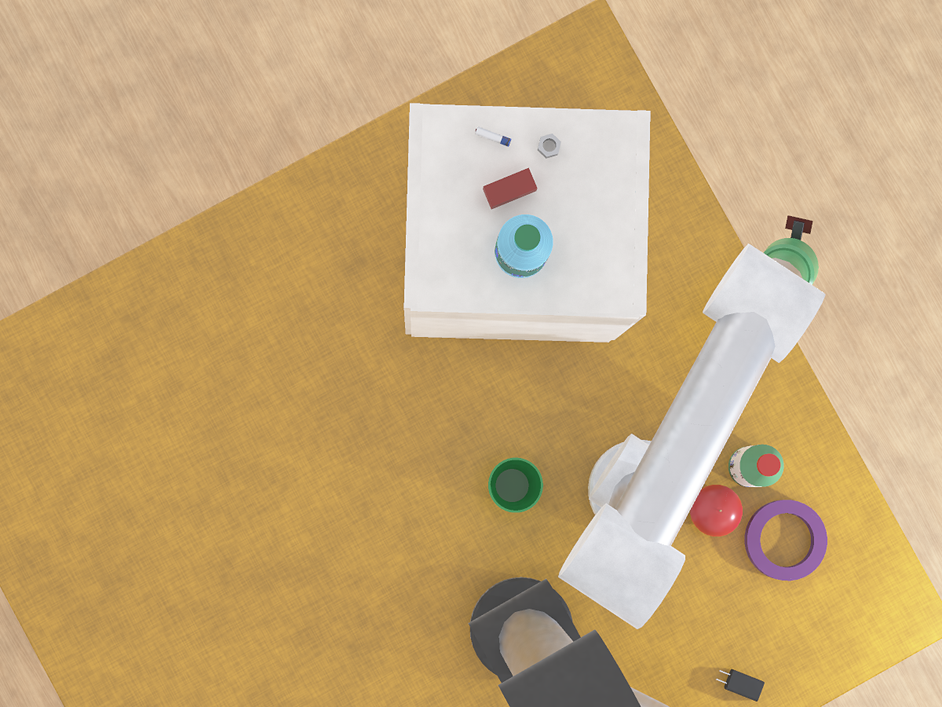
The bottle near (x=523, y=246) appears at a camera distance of 2.36 m.
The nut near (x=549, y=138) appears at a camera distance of 2.50 m.
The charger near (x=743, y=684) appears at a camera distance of 2.85 m.
